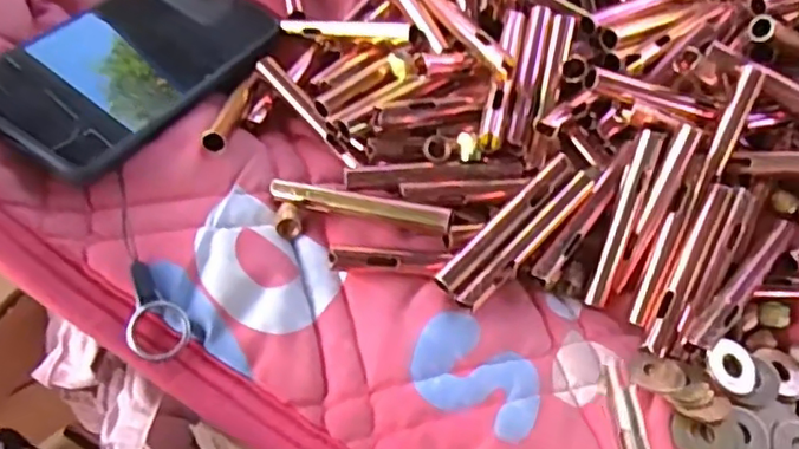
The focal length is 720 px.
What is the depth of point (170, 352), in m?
0.29
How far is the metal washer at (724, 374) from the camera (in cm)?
31.3
